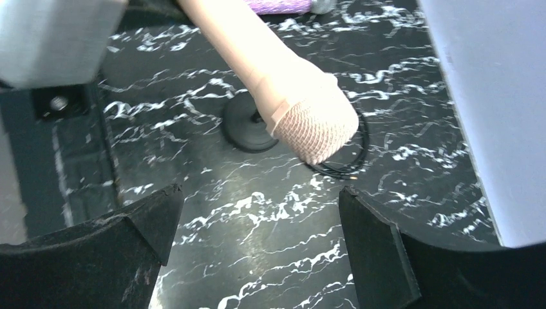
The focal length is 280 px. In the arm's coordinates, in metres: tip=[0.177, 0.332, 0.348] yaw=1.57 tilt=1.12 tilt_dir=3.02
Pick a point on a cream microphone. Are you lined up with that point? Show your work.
Cream microphone: at (308, 114)
Where the gripper would land if lowered straight down: (217, 212)
Gap right in the picture ≈ 0.032 m
Gap up in the picture ≈ 0.048 m
Picture right, in the arm's axes = (cos(yaw), sin(yaw)) = (cos(1.57), sin(1.57)) = (0.001, 1.000)
Picture up, in the arm's axes = (-sin(yaw), cos(yaw)) = (-1.000, 0.001)
Move = gap right × picture right + gap up × picture up = 0.032 × (0.001, 1.000) + 0.048 × (-1.000, 0.001) = (-0.048, 0.032) m
Target = tip + move = (0.177, 0.332) + (-0.048, 0.032) = (0.129, 0.364) m
Distance to move = √((-0.048)² + 0.032²) = 0.058 m
Lined up (within 0.02 m)? 0.058 ≥ 0.02, so no
